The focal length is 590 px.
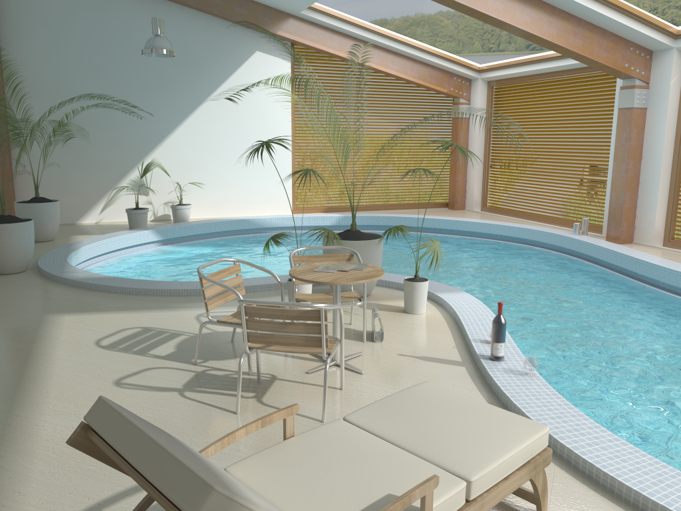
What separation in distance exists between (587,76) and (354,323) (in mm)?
8269

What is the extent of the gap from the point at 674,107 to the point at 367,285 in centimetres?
622

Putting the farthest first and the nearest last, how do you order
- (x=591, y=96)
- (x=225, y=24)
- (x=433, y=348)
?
(x=225, y=24)
(x=591, y=96)
(x=433, y=348)

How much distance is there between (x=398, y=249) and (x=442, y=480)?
8486mm

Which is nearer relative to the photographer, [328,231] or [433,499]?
[433,499]

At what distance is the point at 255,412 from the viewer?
365 cm

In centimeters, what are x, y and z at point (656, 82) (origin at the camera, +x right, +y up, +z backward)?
(495, 271, -922)

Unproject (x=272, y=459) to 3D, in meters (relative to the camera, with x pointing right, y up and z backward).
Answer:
(-0.26, -0.80, -2.30)

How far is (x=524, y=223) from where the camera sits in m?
12.1

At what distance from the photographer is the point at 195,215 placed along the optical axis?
12.3m

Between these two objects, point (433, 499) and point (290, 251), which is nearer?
point (433, 499)

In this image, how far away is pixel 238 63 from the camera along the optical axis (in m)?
12.1

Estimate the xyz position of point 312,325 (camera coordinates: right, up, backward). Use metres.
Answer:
(-0.17, -0.42, -3.53)

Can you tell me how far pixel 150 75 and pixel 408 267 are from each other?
6.49 meters

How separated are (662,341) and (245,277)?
522 centimetres

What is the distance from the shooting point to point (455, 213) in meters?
13.6

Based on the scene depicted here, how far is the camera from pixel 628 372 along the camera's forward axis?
5.00 m

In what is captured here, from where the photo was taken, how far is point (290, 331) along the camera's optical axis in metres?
3.57

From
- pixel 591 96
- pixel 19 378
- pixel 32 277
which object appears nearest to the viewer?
pixel 19 378

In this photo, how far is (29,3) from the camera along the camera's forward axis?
10571 mm

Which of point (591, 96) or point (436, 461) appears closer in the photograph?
point (436, 461)

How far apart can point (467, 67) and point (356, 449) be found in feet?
40.3

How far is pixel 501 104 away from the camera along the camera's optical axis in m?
13.6
